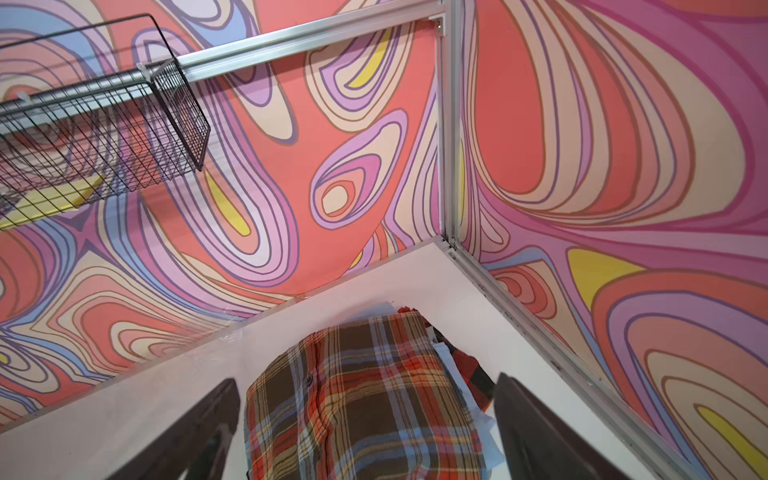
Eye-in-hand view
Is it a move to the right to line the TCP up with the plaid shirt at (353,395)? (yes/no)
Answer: No.
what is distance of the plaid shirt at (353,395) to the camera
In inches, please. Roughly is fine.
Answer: 12 inches.
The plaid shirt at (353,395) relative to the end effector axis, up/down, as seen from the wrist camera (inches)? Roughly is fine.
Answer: Down 7 inches.
